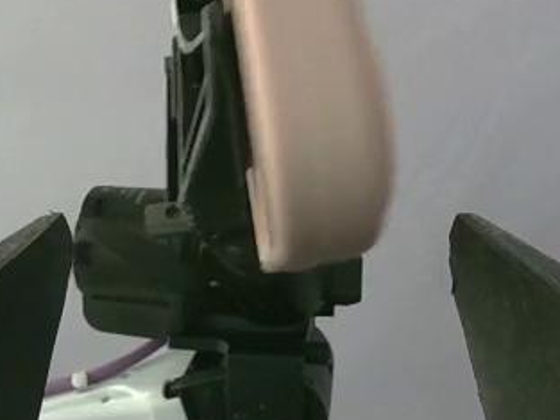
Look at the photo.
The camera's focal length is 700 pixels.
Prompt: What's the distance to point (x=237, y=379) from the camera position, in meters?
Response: approximately 0.325 meters

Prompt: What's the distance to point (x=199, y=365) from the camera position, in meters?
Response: approximately 0.343 meters

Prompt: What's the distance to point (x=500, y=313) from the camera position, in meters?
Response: approximately 0.123 meters

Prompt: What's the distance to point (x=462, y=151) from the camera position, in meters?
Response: approximately 0.696 meters

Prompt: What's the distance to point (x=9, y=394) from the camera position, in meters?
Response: approximately 0.117 meters

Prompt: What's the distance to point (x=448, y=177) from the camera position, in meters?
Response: approximately 0.699 meters

